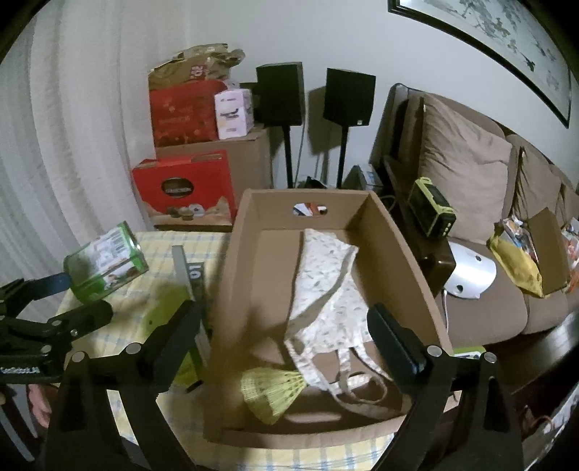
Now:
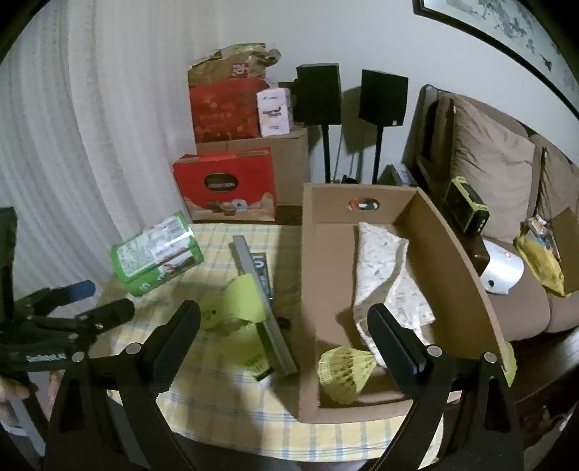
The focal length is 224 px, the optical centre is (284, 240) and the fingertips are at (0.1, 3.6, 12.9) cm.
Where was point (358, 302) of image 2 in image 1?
[293, 316]
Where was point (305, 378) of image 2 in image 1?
[225, 394]
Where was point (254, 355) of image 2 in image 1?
[183, 366]
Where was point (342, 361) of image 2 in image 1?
[267, 379]
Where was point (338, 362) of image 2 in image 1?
[263, 381]
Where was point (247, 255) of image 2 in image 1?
[183, 266]
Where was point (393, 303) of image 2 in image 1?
[330, 319]
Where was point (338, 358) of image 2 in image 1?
[262, 377]
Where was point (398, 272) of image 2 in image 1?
[340, 284]
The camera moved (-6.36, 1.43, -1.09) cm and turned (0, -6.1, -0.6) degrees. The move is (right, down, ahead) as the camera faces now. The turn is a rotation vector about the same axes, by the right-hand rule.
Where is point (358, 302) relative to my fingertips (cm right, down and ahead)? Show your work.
Same point in image 1: (293, 316)
Lens distortion: too large to triangulate
Depth by eye: about 29.8 cm
Right of the camera: about 10.7 cm
Down from the camera: about 8.8 cm
Offset = (right, down, depth) - fingertips = (10.7, 8.8, 29.8) - (0.1, 3.6, 12.9) = (10.6, 5.2, 16.9) cm
Would the fingertips close on that exact spot? no
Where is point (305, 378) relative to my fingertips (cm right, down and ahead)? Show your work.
Same point in image 1: (225, 394)
Lens distortion: too large to triangulate
Depth by eye: about 15.8 cm
Right of the camera: about 1.8 cm
Down from the camera: about 11.3 cm
Offset = (right, down, depth) - fingertips = (1.8, 11.3, 15.8) - (0.1, 3.6, 12.9) = (1.7, 7.7, 2.9) cm
Would the fingertips close on that exact spot? no
